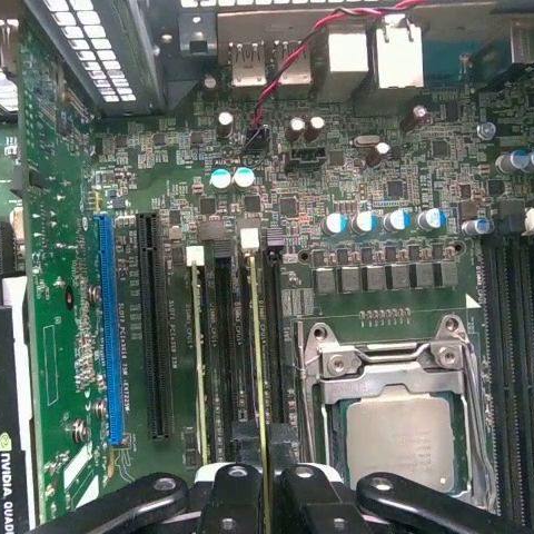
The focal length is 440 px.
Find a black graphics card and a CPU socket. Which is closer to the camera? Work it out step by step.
Black graphics card: at (19, 446), depth ≈ 11.1 cm
CPU socket: at (397, 435), depth ≈ 17.7 cm
Comparison: 11.1 < 17.7
Closer: black graphics card
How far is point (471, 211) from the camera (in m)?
0.185
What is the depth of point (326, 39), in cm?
15.9
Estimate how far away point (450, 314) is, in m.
0.185
